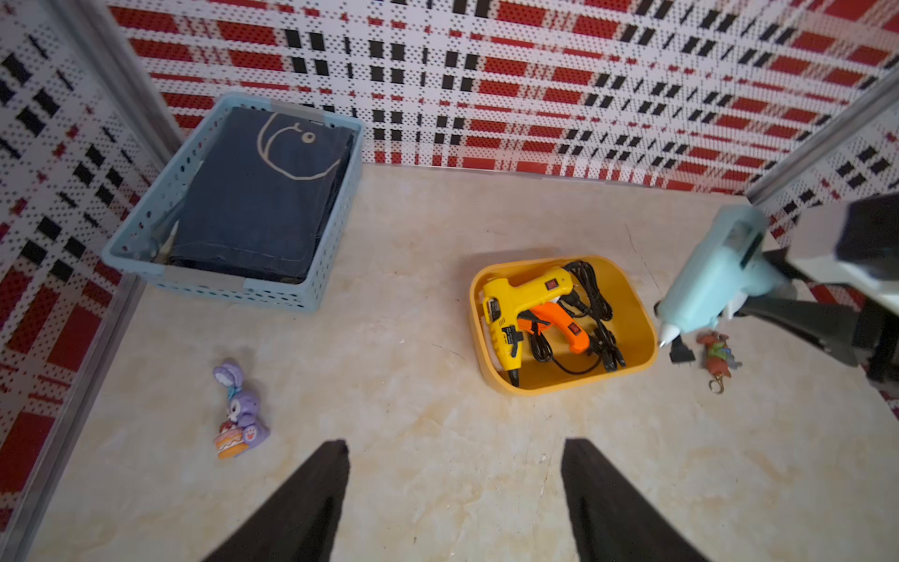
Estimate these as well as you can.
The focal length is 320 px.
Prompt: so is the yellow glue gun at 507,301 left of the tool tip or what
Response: No

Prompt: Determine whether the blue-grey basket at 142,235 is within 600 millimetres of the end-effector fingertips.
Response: Yes

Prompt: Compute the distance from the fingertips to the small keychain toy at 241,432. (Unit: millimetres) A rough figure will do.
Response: 315 millimetres away.

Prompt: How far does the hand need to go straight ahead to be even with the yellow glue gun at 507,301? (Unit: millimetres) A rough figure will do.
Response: The yellow glue gun at 507,301: 272 millimetres.

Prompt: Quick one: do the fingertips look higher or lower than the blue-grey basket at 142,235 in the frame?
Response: The fingertips are lower in the frame.

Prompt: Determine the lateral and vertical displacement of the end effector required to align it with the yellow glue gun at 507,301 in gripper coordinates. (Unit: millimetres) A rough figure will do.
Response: Move 67 millimetres right and 112 millimetres down.

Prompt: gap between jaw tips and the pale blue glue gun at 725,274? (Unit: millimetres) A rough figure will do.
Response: About 222 millimetres straight-line.

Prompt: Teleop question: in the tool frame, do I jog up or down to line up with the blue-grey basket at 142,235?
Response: The gripper should go down.

